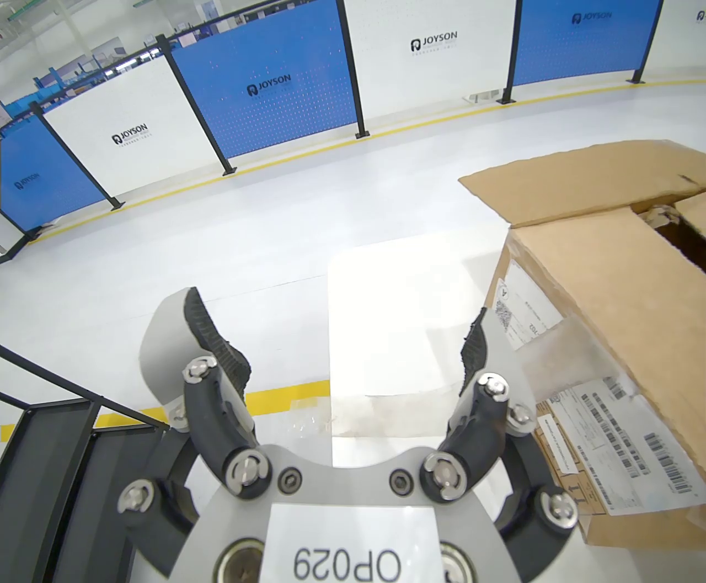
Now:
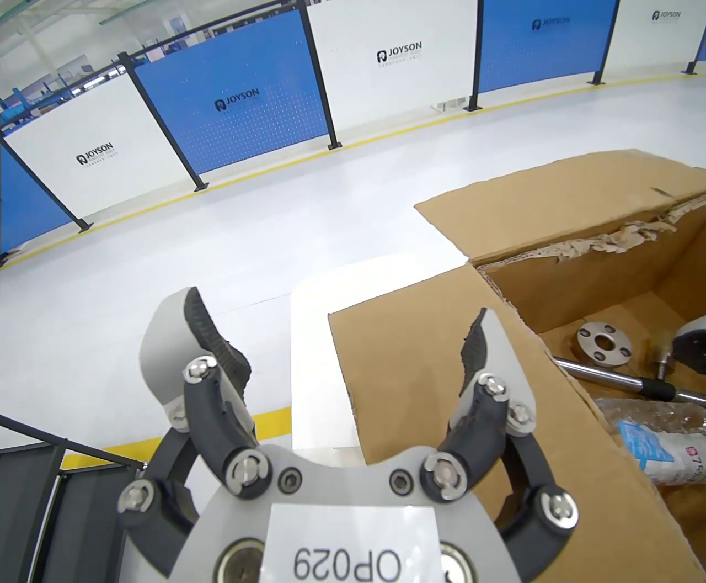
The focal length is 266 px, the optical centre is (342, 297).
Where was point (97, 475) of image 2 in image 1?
[125, 435]
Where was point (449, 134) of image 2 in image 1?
[480, 126]
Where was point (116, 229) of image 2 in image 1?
[147, 209]
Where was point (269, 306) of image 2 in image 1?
[293, 288]
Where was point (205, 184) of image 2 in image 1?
[233, 169]
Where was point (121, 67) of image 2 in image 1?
[154, 50]
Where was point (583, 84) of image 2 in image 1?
[622, 82]
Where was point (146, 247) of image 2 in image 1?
[175, 227]
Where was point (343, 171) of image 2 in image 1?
[370, 160]
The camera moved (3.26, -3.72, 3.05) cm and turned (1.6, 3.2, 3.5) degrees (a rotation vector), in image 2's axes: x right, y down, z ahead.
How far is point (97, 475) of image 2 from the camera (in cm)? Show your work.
In image 1: (125, 435)
Lens distortion: too large to triangulate
Depth ≈ 92.9 cm
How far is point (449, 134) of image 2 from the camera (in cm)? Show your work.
In image 1: (480, 126)
Lens distortion: small
Without the rotation = (480, 126) rotated by (-1.6, -3.2, -3.5) degrees = (450, 133)
Disparity in x = 450 − 449 = 1 px, too small to triangulate
Depth ≈ 223.8 cm
